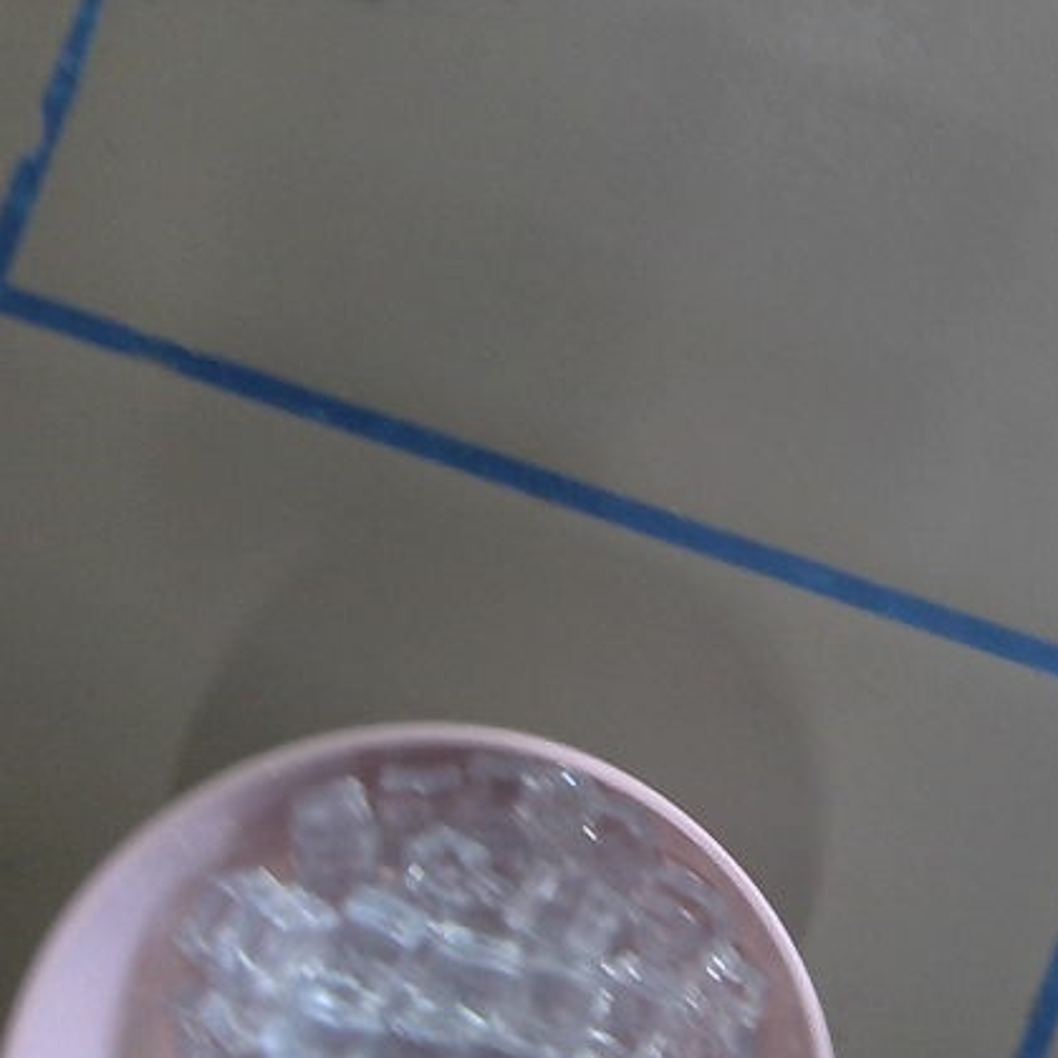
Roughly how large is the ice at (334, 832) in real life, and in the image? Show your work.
Physical span ≈ 3.2 cm
Edges: (334, 781), (334, 897)
Apparent span = 897 - 781 = 116 px
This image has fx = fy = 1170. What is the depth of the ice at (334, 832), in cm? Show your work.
Distance from the camera = focal length * physical span / apparent span = 1170 * 3.2 / 116 = 32.3 cm
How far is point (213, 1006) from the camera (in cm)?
32.1
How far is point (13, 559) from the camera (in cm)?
37.3
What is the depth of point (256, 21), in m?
0.376
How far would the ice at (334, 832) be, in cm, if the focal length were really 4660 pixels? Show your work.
Distance from the camera = focal length * physical span / apparent span = 4660 * 3.2 / 116 = 128.6 cm
